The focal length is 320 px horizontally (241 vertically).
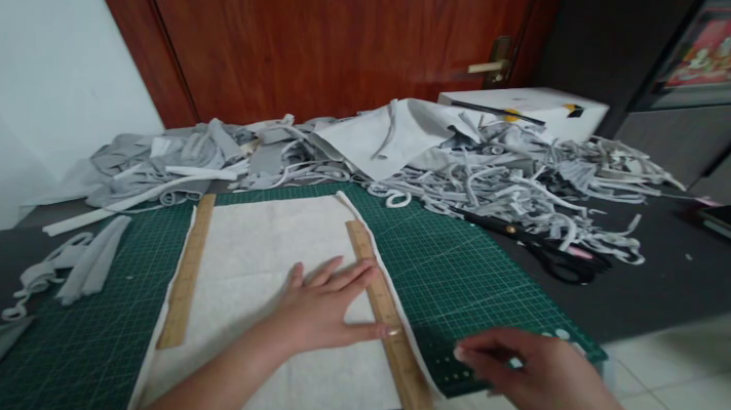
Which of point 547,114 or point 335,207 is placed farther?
point 547,114

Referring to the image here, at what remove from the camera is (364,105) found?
2.957ft

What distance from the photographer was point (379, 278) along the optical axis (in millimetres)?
426

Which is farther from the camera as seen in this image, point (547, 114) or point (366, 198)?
point (547, 114)

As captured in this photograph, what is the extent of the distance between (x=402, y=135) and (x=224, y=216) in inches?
14.44

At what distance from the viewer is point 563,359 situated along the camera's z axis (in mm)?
248

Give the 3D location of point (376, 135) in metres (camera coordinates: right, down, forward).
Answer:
(0.019, -0.173, 0.587)

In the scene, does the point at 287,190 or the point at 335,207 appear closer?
the point at 335,207

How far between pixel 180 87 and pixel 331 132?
45.0cm

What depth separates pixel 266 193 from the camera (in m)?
0.593

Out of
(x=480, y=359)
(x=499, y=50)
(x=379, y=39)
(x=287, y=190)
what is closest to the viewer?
(x=480, y=359)

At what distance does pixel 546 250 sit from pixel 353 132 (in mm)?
398

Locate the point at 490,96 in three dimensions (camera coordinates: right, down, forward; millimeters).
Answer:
(310, -360, 780)

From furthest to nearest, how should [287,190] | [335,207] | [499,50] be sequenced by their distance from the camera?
[499,50], [287,190], [335,207]

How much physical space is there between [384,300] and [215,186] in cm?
42.4

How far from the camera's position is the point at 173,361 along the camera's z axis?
340 mm

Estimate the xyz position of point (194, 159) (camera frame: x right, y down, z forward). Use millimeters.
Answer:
(-327, -116, 593)

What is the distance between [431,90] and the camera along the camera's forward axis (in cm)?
91.4

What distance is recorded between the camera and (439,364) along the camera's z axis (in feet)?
1.152

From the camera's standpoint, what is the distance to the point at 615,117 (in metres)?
0.769

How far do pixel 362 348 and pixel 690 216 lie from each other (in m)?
0.594

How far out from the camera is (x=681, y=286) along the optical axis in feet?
1.471

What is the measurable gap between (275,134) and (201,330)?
0.490 metres
